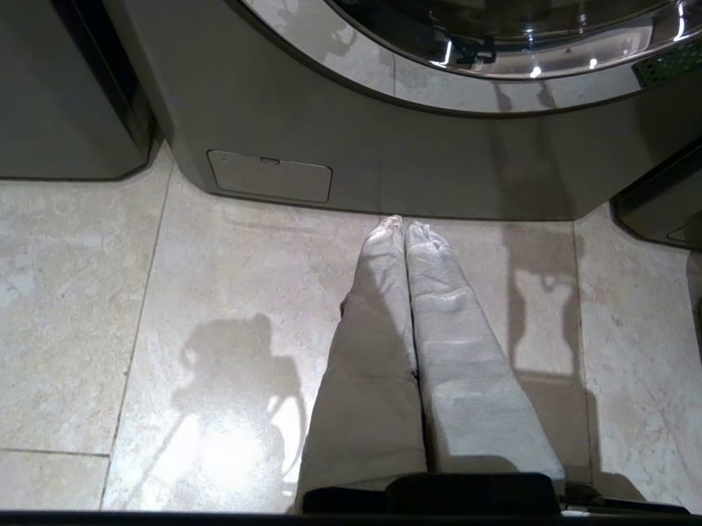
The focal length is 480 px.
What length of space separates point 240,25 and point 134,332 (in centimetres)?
45.2

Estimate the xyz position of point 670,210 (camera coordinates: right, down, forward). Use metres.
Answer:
(0.478, -0.078, 0.707)

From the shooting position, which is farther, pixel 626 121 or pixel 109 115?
pixel 109 115

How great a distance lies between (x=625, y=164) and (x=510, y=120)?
204 millimetres

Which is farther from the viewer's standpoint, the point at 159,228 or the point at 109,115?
the point at 159,228

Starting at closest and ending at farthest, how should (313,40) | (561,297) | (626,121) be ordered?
1. (313,40)
2. (626,121)
3. (561,297)

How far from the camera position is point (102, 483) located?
2.033 ft

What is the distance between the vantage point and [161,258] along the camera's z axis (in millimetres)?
711

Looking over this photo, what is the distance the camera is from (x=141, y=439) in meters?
0.639

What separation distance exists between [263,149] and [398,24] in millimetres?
254

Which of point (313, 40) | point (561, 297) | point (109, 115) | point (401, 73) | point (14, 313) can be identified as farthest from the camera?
point (561, 297)

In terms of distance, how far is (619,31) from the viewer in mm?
404

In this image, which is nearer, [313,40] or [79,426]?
[313,40]

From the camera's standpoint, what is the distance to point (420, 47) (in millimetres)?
410

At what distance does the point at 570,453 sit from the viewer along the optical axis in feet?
2.256

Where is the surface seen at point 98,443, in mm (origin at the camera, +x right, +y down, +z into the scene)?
(-332, 237, 633)

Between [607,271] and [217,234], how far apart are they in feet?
2.056

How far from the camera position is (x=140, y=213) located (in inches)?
28.59

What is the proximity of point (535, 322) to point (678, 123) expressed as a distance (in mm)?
337

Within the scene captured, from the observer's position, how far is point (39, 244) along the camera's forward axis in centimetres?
69.6

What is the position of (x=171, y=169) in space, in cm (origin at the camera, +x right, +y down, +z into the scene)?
(-27.9, -14.6, 75.3)

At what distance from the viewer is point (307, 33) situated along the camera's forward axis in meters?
0.399

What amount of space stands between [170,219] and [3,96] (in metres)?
0.254
